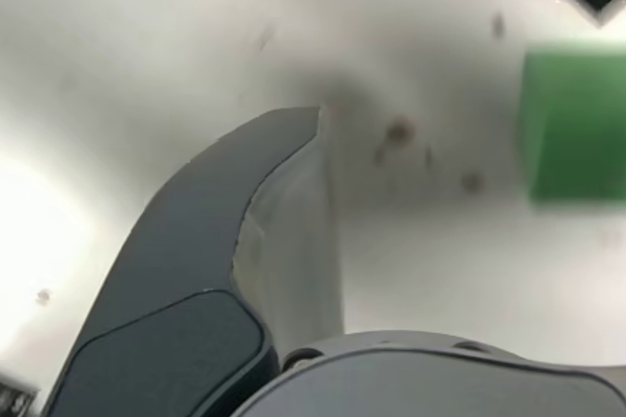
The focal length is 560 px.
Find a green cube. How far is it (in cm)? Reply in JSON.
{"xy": [605, 113], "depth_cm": 16.1}
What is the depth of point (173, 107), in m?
0.228
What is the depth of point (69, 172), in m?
0.258
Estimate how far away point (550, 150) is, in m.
0.170
